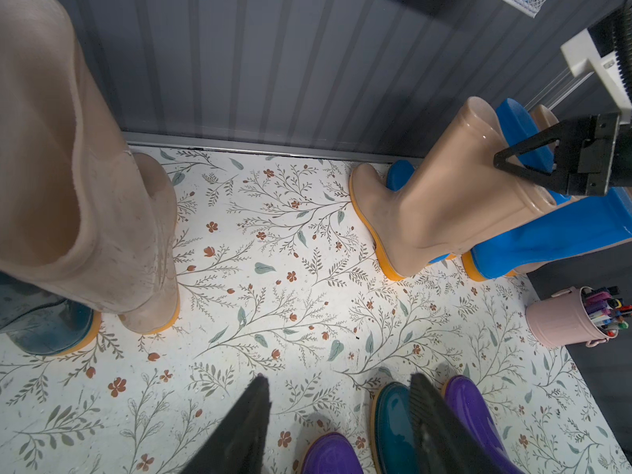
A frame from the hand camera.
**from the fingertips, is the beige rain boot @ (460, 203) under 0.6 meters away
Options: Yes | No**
Yes

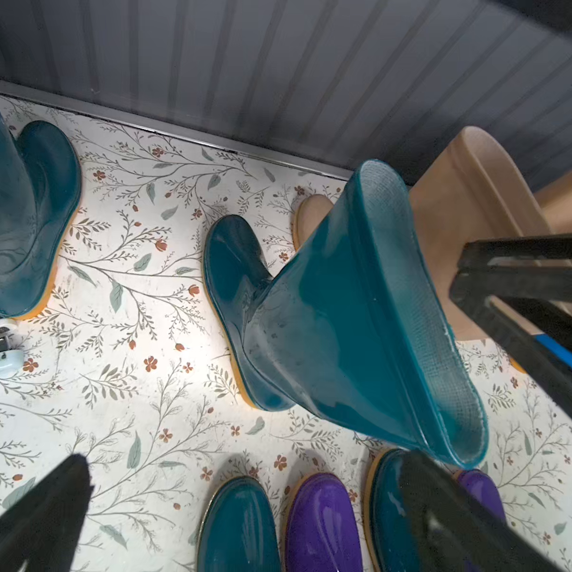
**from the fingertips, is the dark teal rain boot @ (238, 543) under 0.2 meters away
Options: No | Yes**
No

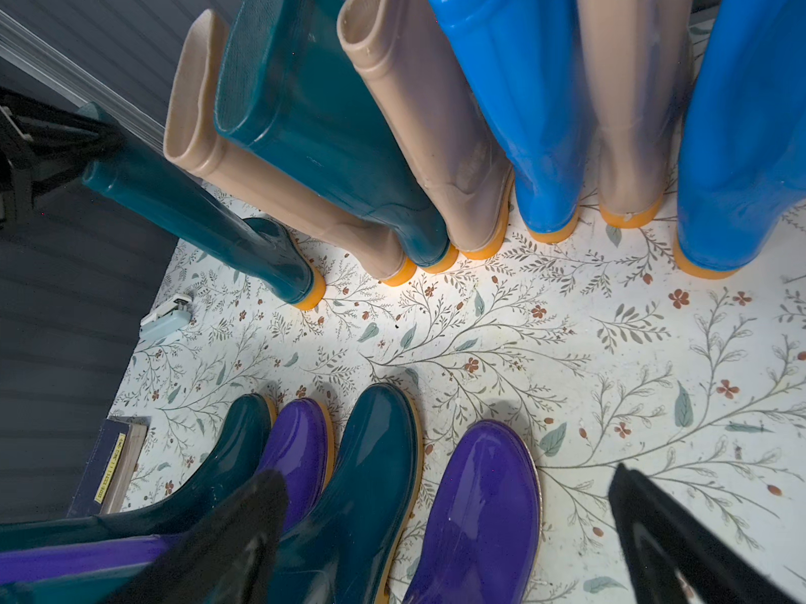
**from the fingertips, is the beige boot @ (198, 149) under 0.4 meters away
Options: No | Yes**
Yes

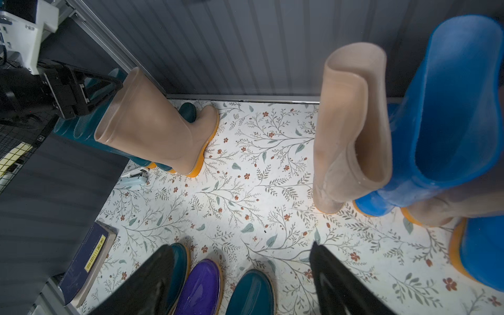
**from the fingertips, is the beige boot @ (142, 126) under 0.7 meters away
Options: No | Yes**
Yes

